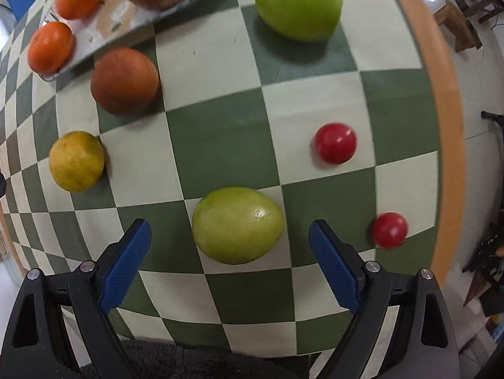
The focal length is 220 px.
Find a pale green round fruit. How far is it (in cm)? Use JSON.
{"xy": [237, 223], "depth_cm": 12.4}
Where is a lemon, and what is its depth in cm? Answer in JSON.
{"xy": [76, 157], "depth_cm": 14.6}
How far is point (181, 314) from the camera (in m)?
0.196
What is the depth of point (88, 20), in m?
0.167
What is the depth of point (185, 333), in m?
0.201
